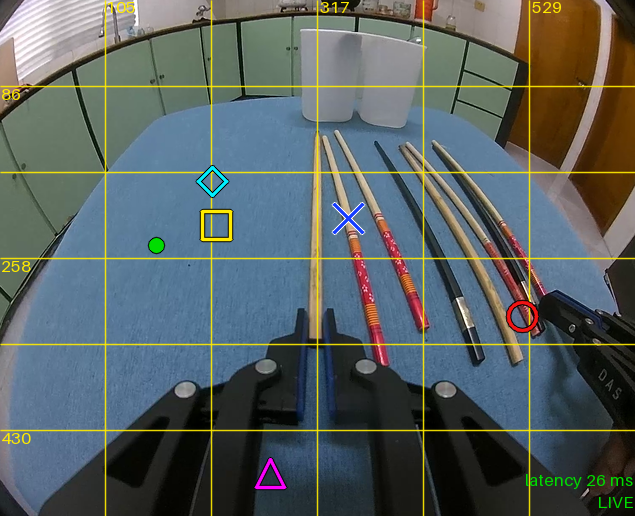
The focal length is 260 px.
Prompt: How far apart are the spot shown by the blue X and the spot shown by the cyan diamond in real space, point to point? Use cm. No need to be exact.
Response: 13 centimeters

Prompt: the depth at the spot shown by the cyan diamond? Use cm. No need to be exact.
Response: 21 centimeters

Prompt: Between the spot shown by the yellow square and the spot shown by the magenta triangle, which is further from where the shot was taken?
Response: the spot shown by the yellow square

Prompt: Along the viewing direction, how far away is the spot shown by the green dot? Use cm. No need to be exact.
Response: 16 centimeters

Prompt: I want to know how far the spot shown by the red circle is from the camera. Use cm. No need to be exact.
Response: 13 centimeters

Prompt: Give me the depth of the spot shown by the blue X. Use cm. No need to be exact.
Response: 17 centimeters

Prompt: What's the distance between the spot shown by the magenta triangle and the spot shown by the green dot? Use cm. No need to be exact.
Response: 16 centimeters

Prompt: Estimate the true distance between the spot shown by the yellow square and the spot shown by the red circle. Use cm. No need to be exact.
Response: 22 centimeters

